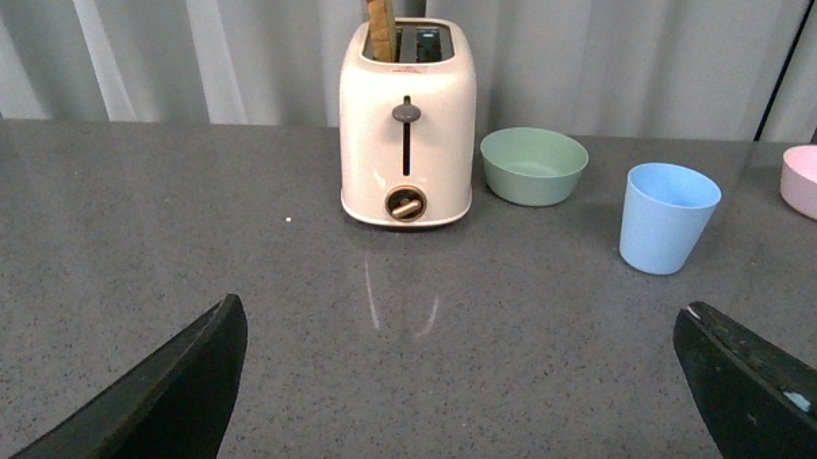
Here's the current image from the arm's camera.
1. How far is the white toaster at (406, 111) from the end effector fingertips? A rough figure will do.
~36 cm.
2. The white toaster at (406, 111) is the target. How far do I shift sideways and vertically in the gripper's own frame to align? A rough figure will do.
Left: 1 cm, down: 9 cm.
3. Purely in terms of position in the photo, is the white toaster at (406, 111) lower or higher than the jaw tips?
Higher.
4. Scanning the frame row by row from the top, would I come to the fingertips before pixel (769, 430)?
Yes.
